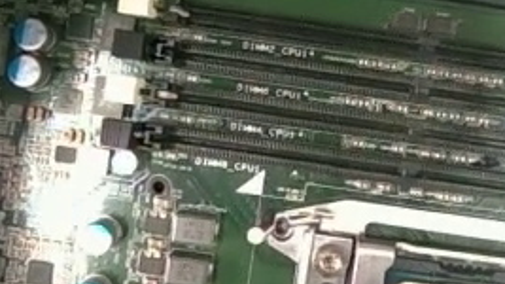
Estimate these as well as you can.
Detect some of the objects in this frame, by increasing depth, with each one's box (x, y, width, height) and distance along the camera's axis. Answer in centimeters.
1. blue-topped capacitor: [11, 17, 46, 36]; 18.0 cm
2. blue-topped capacitor: [6, 53, 45, 38]; 18.1 cm
3. blue-topped capacitor: [78, 216, 45, 41]; 18.1 cm

